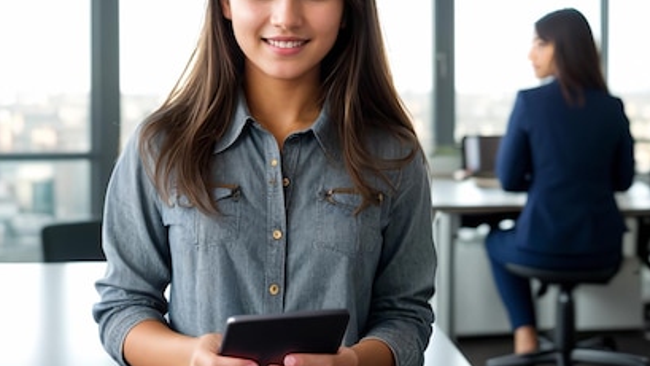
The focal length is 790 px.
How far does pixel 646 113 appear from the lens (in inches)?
243

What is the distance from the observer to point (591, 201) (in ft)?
10.5

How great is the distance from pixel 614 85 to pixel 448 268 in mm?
2997

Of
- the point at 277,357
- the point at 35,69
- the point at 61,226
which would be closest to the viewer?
the point at 277,357

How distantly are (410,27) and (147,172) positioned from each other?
16.5ft

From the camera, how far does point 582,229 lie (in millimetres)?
3215

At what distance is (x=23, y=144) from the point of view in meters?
5.58

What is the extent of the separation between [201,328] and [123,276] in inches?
5.4

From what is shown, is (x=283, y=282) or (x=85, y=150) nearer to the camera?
(x=283, y=282)

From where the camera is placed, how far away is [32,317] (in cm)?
201

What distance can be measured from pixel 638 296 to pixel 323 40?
3.76 metres

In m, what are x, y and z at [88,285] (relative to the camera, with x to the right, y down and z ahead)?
(-0.72, 0.31, 2.39)

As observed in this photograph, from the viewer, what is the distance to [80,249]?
3.14 metres

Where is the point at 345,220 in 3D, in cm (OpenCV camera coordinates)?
(3, 5, 115)

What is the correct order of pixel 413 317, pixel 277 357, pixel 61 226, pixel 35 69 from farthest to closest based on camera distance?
1. pixel 35 69
2. pixel 61 226
3. pixel 413 317
4. pixel 277 357

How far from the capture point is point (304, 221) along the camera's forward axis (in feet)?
3.78

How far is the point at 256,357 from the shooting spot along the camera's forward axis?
3.24 feet

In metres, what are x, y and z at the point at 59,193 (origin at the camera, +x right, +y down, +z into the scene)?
(-1.93, 0.08, 5.68)

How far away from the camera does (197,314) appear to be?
1.14m

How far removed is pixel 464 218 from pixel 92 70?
3.04m

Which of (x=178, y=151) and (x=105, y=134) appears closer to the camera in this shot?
(x=178, y=151)

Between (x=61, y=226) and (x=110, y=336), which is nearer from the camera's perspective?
(x=110, y=336)

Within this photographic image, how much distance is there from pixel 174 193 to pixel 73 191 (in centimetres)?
485
